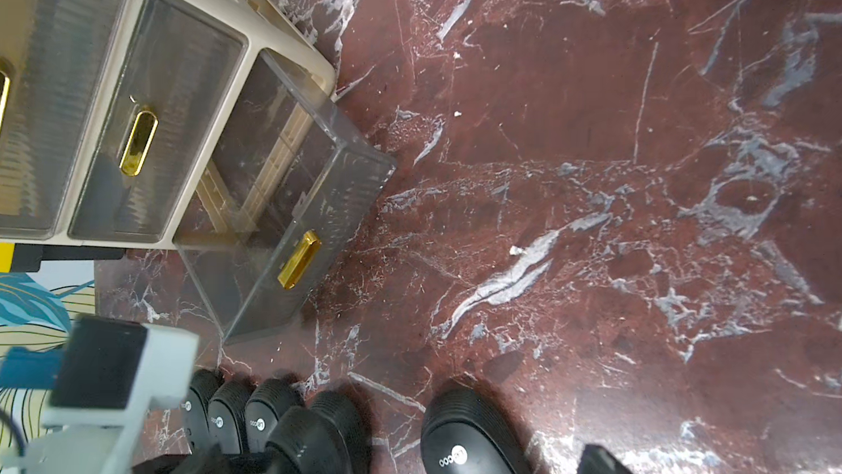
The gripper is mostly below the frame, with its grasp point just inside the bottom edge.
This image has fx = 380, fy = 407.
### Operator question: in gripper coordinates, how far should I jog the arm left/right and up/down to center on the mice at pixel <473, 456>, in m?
right 0.043 m, down 0.116 m

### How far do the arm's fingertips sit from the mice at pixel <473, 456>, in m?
0.152 m

